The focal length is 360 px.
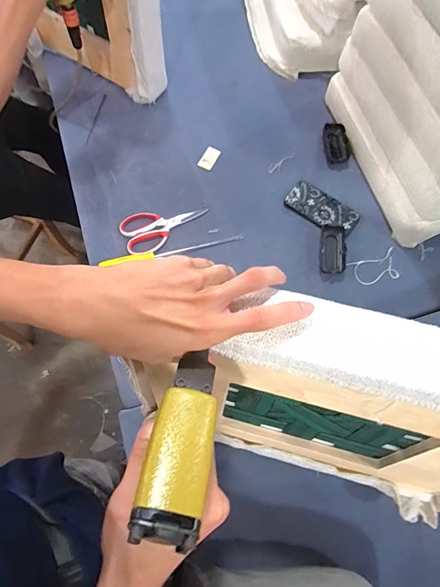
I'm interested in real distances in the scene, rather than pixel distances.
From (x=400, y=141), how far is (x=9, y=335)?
1.484 meters

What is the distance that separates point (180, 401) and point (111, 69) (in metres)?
0.970

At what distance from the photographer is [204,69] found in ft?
3.104

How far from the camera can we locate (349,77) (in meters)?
0.833

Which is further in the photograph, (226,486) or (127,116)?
(127,116)

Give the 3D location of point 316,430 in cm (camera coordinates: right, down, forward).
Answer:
(13.3, 18.9, 49.5)

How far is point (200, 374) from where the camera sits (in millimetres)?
286

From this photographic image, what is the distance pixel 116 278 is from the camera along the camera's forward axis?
0.860 feet

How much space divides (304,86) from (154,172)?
49.2 centimetres

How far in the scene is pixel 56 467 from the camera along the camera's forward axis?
461mm

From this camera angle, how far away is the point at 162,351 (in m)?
0.276

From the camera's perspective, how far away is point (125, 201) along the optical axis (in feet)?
2.687

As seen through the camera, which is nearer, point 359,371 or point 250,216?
point 359,371

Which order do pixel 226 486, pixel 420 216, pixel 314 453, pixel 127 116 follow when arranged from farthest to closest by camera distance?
pixel 127 116
pixel 420 216
pixel 226 486
pixel 314 453

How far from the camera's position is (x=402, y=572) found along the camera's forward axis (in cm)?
60.6

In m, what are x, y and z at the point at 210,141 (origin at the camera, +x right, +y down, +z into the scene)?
(-0.023, -0.372, 0.880)

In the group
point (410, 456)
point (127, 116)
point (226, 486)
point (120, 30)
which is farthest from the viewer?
point (127, 116)

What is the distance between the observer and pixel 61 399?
1.410m

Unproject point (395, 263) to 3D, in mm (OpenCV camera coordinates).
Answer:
(384, -66, 786)

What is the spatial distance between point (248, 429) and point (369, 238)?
0.505 meters

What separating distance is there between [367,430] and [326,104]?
845 mm

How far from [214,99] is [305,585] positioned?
39.09 inches
